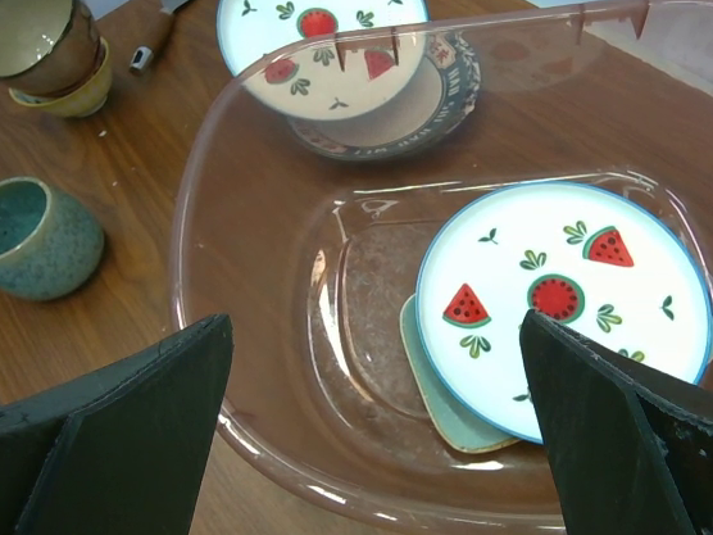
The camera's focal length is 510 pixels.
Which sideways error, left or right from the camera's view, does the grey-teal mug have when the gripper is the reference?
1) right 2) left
2

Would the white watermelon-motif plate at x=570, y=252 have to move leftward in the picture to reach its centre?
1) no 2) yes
2

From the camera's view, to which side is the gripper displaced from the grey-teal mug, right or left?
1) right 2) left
1

